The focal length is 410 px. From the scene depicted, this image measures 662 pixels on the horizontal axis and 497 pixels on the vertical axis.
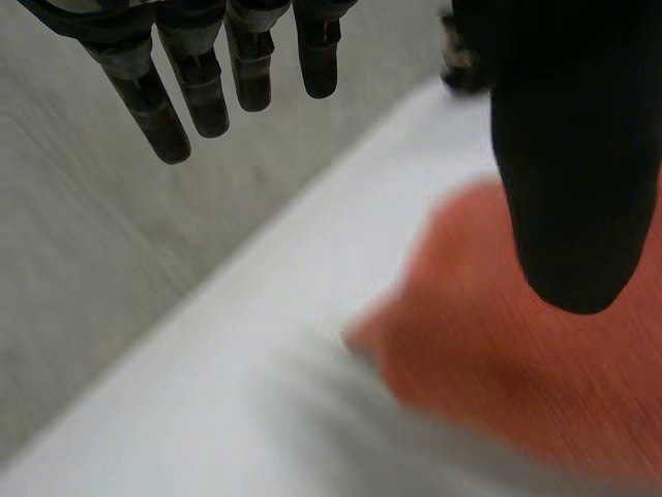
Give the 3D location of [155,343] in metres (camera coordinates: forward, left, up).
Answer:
(0.561, 0.245, -0.127)

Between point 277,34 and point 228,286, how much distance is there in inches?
17.25

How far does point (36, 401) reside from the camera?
52.1cm

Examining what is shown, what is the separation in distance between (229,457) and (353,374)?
109 mm

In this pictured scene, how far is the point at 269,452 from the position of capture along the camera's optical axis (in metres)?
0.273

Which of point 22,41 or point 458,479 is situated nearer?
point 458,479

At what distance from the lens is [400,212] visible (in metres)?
0.443

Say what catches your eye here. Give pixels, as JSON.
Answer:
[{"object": "orange cloth", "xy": [517, 353]}]

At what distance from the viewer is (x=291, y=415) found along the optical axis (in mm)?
291

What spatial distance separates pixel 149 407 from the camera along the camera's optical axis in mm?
420

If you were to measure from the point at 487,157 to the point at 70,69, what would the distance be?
1.748 ft

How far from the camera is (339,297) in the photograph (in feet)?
1.234

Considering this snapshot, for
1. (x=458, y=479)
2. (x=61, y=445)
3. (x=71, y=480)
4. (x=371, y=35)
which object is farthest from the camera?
(x=371, y=35)

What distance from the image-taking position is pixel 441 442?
0.214m

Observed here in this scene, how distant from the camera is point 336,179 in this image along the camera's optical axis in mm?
685

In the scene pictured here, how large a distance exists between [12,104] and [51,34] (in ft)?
0.336

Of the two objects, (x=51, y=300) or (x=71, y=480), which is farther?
(x=51, y=300)

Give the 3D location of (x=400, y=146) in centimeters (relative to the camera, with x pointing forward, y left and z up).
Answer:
(62.7, -10.6, 16.3)
